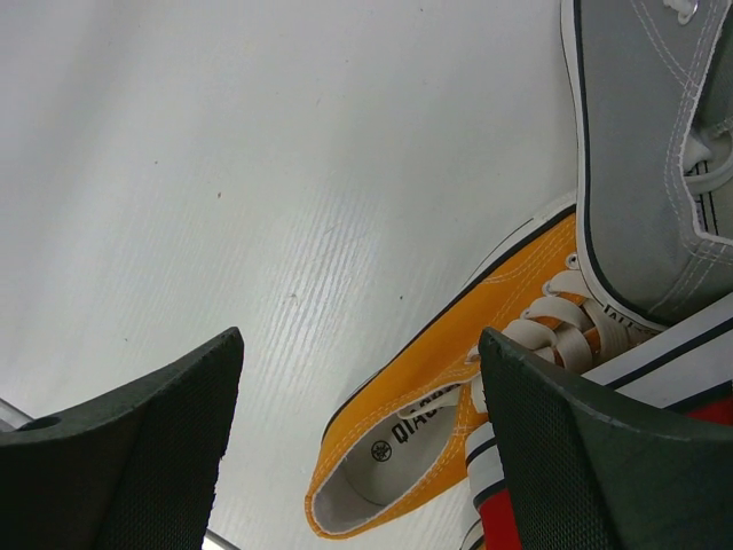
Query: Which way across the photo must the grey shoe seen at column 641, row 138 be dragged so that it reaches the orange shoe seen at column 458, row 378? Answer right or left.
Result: Left
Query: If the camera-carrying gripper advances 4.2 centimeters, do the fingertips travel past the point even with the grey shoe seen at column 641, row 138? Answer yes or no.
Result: No
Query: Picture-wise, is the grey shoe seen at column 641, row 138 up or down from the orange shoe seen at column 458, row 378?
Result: Up
